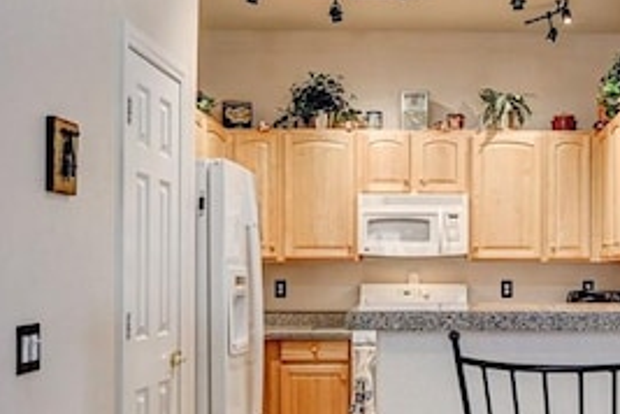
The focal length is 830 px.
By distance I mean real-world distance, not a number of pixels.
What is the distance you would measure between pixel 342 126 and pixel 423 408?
387 cm

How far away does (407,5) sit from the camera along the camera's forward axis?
5456 millimetres

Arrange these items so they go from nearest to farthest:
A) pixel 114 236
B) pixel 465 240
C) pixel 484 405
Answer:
pixel 484 405, pixel 114 236, pixel 465 240

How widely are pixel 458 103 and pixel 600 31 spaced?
112 centimetres

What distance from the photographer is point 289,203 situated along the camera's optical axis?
5.81m

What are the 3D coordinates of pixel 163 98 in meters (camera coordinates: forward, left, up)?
(3.45, 0.54, 0.41)

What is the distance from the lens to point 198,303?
3.76 m

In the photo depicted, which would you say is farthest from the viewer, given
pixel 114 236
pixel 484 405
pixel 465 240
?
pixel 465 240

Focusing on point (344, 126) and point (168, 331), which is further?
point (344, 126)

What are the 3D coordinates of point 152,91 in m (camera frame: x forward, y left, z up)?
(3.32, 0.56, 0.41)

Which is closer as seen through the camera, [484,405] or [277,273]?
[484,405]

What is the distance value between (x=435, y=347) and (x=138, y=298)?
1348mm

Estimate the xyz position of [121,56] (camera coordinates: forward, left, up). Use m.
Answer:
(3.00, 0.60, 0.48)

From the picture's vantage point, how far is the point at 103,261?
110 inches

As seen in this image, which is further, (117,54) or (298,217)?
(298,217)

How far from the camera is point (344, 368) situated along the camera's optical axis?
215 inches

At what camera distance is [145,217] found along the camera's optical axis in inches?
127

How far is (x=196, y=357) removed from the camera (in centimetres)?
374

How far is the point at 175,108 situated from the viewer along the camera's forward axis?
3575mm

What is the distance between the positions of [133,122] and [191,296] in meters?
0.89

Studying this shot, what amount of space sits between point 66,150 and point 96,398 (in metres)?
0.77

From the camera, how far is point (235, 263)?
3.96 m

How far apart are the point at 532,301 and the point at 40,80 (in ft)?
13.8
